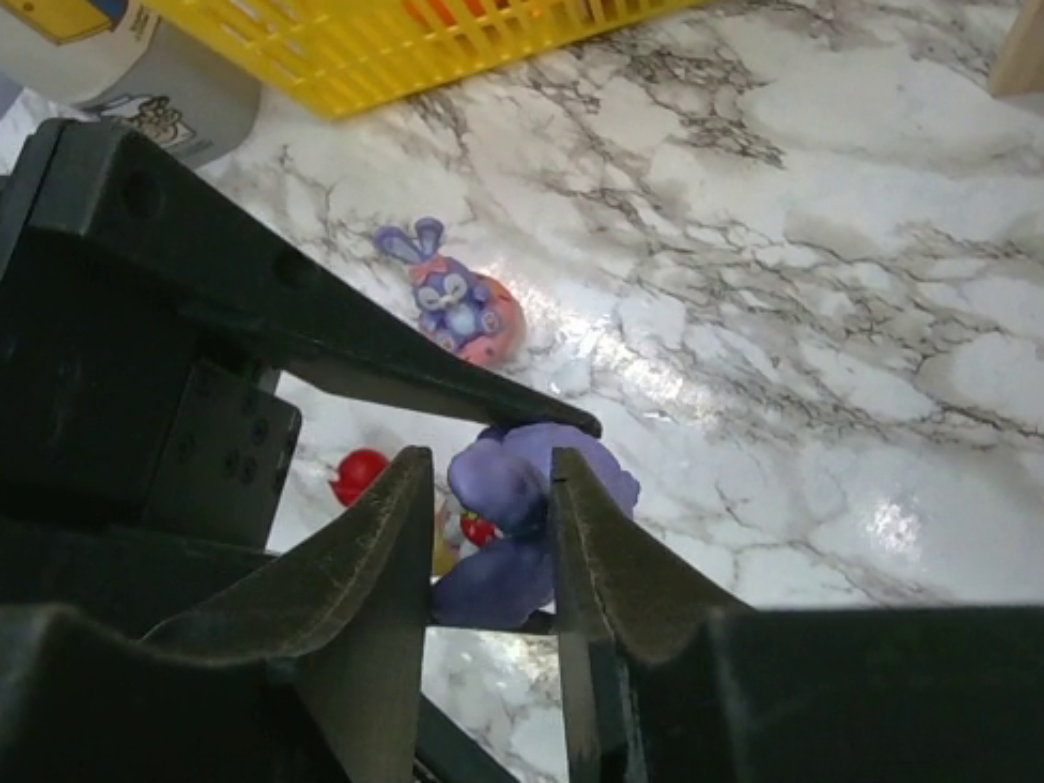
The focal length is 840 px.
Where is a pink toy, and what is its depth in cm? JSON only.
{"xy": [469, 315], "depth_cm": 50.4}
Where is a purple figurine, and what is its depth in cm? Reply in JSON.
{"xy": [499, 585], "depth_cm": 16.6}
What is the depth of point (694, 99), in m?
0.526
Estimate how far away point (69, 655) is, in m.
0.038
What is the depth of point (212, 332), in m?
0.181
